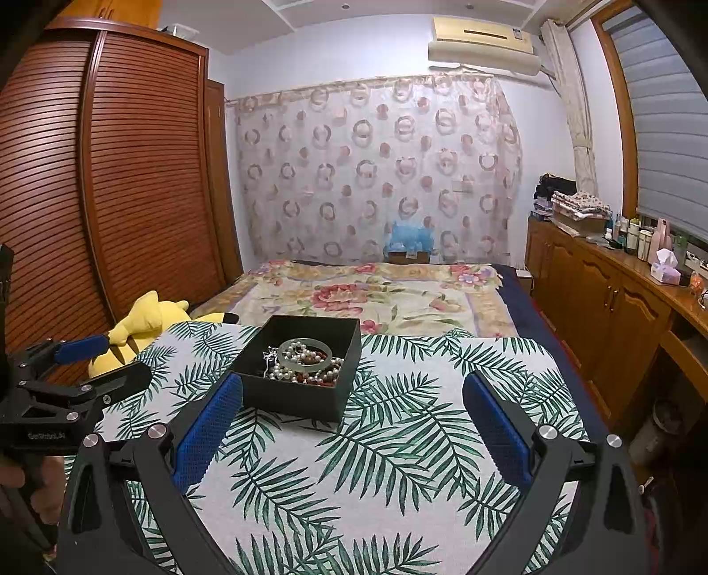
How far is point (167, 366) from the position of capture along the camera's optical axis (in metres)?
0.364

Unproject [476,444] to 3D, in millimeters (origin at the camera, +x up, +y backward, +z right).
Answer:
(-144, -222, 123)

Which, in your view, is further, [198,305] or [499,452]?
[198,305]

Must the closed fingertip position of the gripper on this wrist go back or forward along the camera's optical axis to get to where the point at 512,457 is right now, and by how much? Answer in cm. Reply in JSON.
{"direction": "back", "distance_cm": 6.7}

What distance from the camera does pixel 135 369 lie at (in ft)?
0.395

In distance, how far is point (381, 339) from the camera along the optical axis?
40.3 cm

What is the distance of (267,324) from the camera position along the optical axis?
0.359 meters

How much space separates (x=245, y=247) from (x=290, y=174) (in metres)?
0.818

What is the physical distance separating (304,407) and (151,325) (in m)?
0.619

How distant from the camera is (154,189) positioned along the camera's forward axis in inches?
33.79

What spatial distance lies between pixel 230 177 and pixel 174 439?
2.545 meters

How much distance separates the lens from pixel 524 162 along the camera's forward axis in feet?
5.248

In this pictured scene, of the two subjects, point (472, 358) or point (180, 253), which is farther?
point (180, 253)

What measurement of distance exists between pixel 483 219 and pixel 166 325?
6.785ft

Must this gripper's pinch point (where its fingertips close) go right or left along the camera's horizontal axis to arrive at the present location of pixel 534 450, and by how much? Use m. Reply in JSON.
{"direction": "right", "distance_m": 0.052}

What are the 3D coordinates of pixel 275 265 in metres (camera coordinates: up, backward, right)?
(0.195, -1.542, -0.452)

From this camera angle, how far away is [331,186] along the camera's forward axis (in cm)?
200.9

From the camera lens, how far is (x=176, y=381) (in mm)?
330

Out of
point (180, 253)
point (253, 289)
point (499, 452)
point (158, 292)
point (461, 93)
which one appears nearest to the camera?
point (499, 452)

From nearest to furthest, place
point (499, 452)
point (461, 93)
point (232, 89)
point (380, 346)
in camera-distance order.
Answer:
point (499, 452)
point (380, 346)
point (461, 93)
point (232, 89)

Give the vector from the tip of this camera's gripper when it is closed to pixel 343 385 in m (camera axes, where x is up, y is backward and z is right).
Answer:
(-0.055, -0.150, -0.011)

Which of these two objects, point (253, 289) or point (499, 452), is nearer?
point (499, 452)

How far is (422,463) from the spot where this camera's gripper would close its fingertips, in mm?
159

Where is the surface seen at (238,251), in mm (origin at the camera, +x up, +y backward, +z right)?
(430, -2338, -1047)

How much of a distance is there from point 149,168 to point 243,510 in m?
1.224

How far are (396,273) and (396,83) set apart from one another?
150.1cm

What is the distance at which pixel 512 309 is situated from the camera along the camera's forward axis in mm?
987
